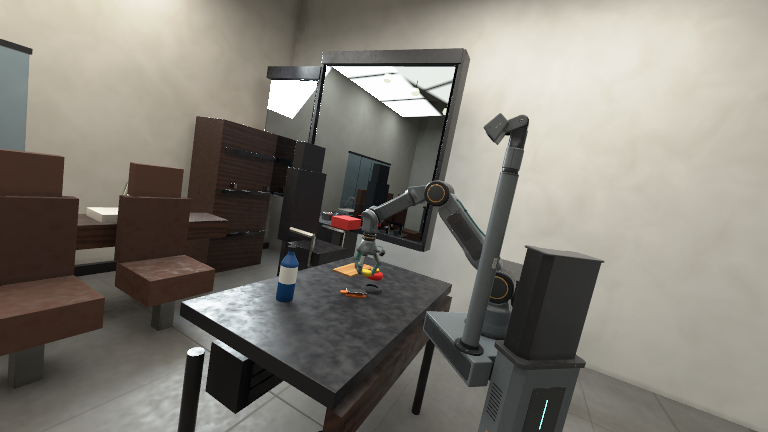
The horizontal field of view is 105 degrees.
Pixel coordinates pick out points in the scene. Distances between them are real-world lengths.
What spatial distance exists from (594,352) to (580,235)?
111.5cm

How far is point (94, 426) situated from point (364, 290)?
1431 mm

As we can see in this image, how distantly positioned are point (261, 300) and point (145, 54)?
3.138 meters

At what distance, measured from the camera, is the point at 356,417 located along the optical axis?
844 mm

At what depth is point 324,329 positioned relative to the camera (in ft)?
3.353

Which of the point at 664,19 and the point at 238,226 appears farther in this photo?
the point at 238,226

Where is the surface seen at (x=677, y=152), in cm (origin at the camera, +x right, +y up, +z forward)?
(250.0, 54.1, 253.9)

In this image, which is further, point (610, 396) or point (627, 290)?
point (627, 290)

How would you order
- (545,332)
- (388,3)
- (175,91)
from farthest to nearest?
(388,3) → (175,91) → (545,332)

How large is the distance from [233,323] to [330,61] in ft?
10.308

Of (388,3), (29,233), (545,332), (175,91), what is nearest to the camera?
(545,332)

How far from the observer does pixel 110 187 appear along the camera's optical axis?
2.858 m

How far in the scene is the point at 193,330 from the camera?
227.5 cm

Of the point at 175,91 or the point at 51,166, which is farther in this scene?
the point at 175,91

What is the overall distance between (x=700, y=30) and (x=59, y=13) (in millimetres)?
5162

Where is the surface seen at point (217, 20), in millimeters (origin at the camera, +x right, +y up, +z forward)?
(-1884, 2212, 3373)

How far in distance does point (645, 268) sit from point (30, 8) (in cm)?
535.7

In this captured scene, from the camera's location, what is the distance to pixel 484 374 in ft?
2.852

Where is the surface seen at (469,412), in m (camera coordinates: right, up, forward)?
(0.564, -1.296, 1.966)

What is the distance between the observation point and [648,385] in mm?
2656

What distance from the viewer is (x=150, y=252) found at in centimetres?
223.6

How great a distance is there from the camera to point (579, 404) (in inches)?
89.49

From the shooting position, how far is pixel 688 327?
253.0 centimetres
